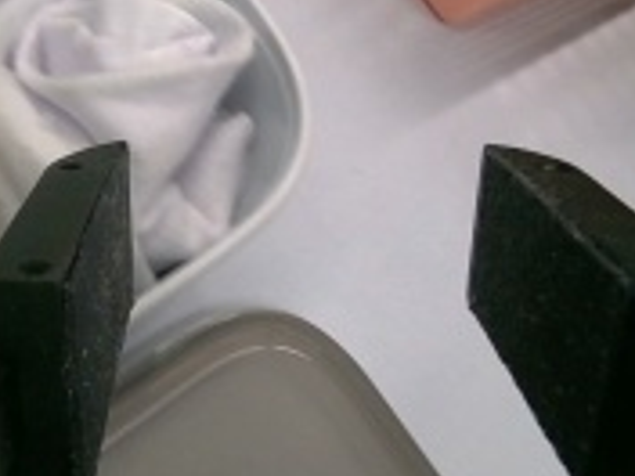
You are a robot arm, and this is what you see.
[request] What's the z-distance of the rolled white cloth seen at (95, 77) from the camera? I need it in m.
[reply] 0.14 meters.
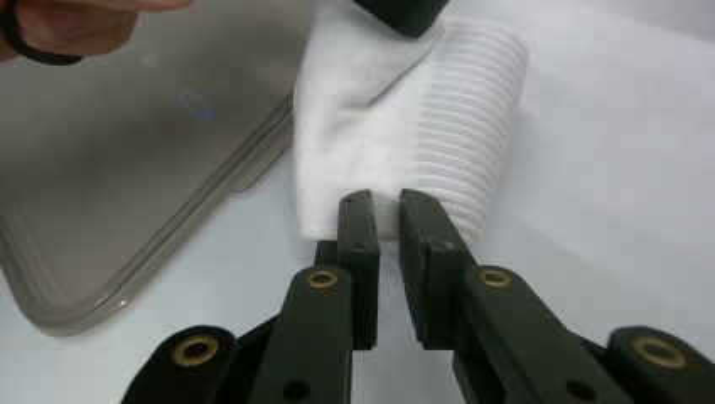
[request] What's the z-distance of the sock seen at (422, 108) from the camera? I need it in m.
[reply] 0.10 meters.
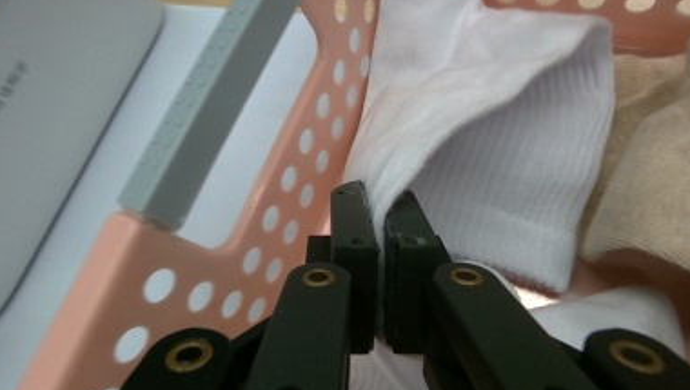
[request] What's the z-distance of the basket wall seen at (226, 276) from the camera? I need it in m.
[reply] 0.12 meters.
